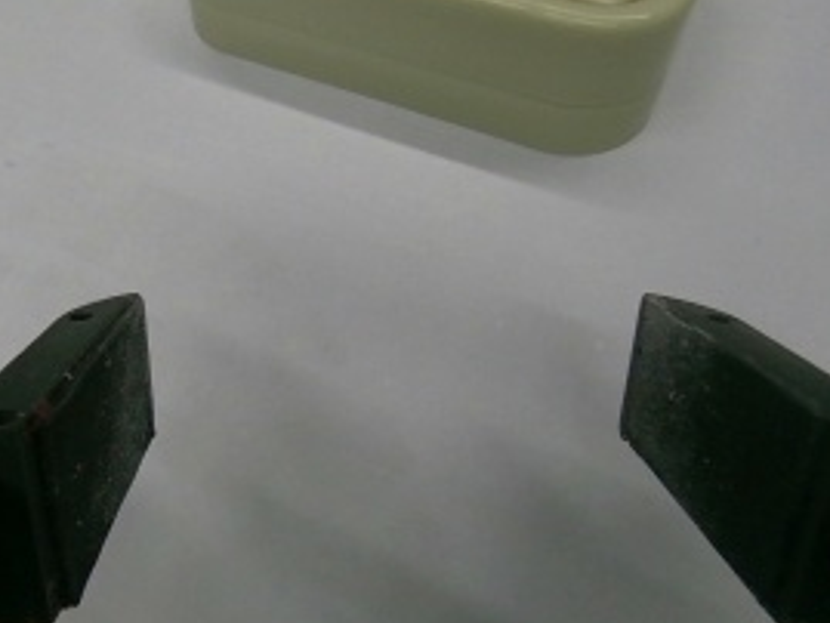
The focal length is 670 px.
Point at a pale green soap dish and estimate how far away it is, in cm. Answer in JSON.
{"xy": [532, 63], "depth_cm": 13.8}
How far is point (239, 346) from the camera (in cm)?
13.3
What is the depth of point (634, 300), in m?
0.133
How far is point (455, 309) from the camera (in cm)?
13.5
